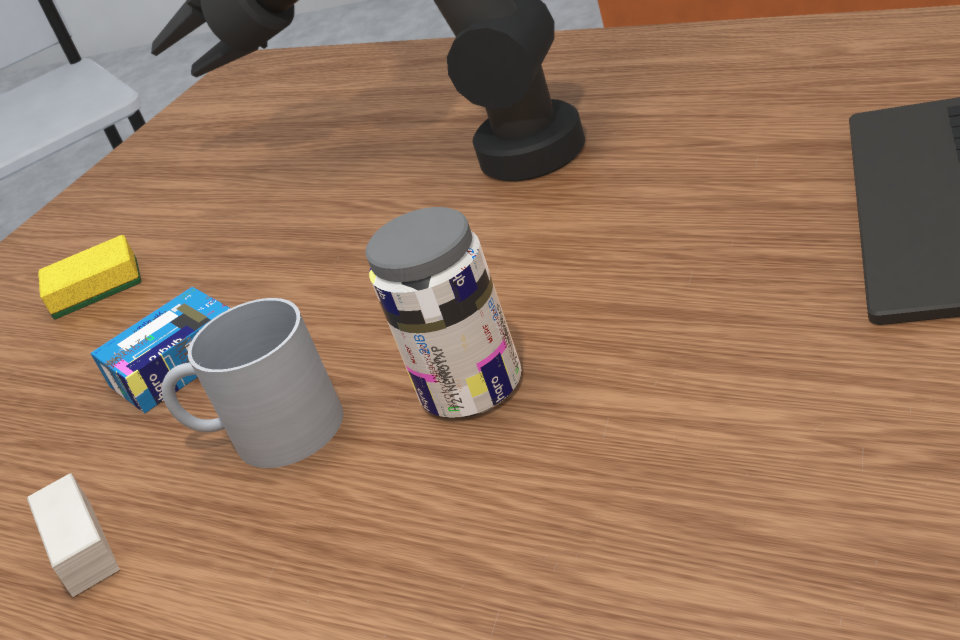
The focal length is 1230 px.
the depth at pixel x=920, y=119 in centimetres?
~106.3 cm.
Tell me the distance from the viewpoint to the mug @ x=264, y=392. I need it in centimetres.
~90.3 cm.
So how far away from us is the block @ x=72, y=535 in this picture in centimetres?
~88.9 cm.
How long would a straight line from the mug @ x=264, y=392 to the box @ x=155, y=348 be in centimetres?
~19.9 cm.
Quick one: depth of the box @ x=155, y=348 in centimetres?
~105.8 cm.
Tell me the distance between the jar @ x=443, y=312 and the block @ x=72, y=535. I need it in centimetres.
~31.4 cm.
